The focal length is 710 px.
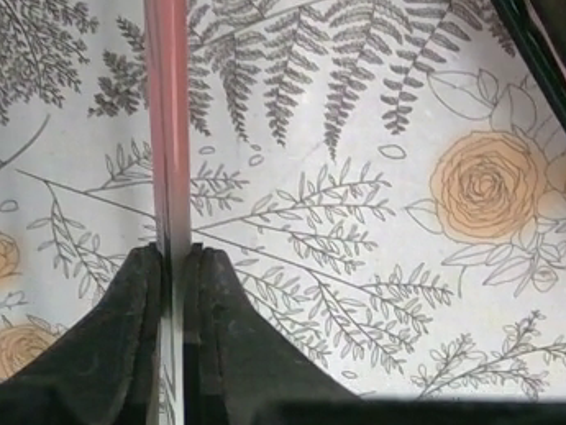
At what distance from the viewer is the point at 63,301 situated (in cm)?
24.6

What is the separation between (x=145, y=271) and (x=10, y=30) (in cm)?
13.4

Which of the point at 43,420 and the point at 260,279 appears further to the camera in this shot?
the point at 260,279

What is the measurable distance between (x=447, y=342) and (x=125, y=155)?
0.442 ft

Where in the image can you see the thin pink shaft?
(161, 20)

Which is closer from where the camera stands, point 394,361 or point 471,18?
point 471,18

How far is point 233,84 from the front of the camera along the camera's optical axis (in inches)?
9.14

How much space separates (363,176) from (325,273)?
1.46 inches

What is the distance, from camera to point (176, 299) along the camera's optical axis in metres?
0.130

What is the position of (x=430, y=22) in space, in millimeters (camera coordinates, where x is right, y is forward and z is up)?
(47, 234, 62)

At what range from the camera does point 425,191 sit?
0.251 metres

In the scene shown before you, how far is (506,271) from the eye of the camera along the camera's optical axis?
26.3 cm

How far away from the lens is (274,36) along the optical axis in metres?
0.229

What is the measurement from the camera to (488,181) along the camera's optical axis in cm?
25.2

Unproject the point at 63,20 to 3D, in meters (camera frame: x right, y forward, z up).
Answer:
(-0.071, 0.219, 0.062)

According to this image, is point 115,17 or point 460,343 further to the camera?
point 460,343

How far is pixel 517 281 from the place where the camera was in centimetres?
26.5

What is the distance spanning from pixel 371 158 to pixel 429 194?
24mm
